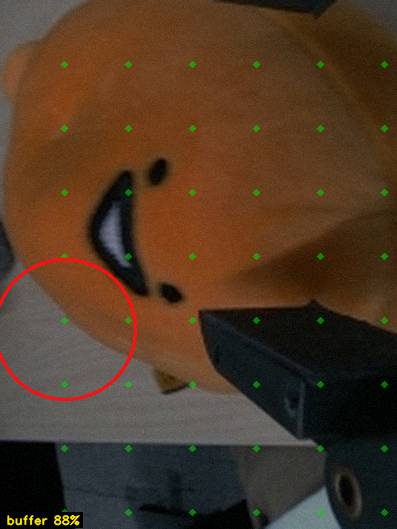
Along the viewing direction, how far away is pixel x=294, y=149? about 11.1 cm
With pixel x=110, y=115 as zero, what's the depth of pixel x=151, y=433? about 16.3 cm
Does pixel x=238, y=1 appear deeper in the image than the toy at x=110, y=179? no
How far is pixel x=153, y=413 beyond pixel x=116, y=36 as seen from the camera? about 15.6 cm
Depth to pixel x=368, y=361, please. about 7.3 cm
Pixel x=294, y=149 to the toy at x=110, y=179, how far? about 5.4 cm
